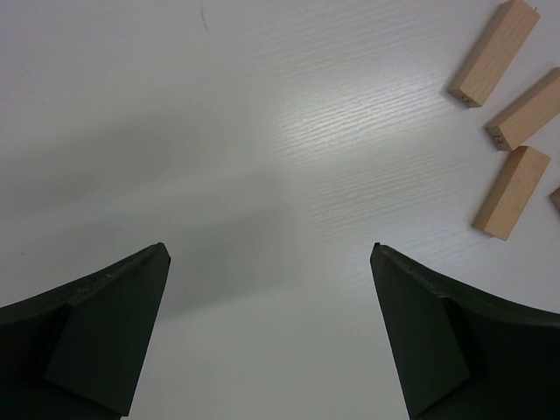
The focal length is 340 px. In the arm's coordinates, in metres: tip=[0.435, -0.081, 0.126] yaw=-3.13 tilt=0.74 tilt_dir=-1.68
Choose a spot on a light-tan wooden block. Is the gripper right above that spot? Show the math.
Light-tan wooden block: pixel (514, 21)
Spot straight below the gripper: (257, 214)
Error right in the picture: about 0.187 m
Error up in the picture: about 0.140 m
Picture right, in the arm's axes = (cos(yaw), sin(yaw)) = (cos(-3.13), sin(-3.13)) = (-1.000, -0.012)
Picture up, in the arm's axes = (-sin(yaw), cos(yaw)) = (0.012, -1.000)
Move = error right * picture right + error up * picture up = 0.187 * (-1.000, -0.012) + 0.140 * (0.012, -1.000) = (-0.185, -0.142) m
New position = tip + move = (0.435, -0.081) + (-0.185, -0.142) = (0.250, -0.223) m
Distance to move = sqrt((-0.185)^2 + (-0.142)^2) = 0.233 m
Lined up (within 0.02 m)? 0.233 >= 0.02, so no
